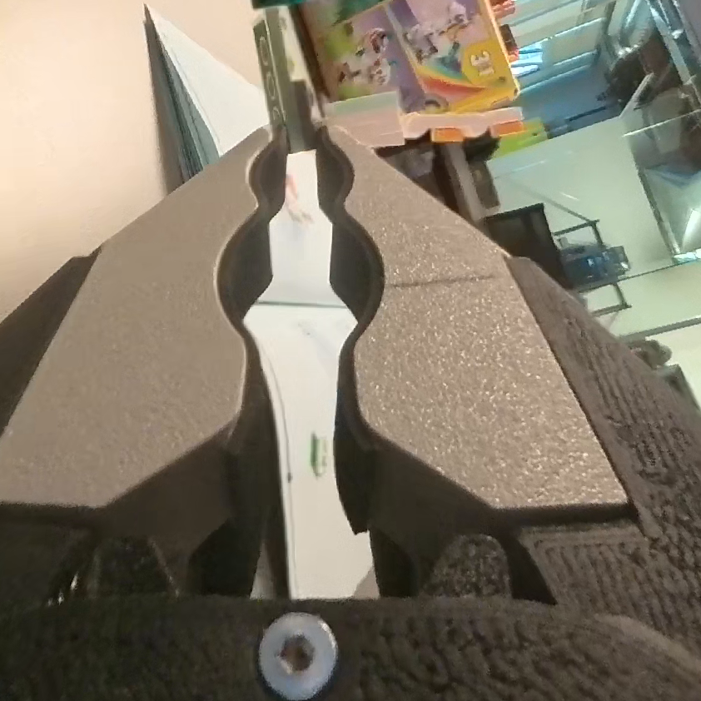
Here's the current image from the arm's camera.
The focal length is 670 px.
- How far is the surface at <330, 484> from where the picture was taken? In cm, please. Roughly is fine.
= 28
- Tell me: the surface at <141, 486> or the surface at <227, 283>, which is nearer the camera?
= surface at <141, 486>
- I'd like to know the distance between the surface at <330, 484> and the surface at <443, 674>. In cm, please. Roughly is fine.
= 23
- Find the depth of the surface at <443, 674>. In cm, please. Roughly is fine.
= 6
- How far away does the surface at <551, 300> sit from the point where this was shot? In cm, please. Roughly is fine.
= 9
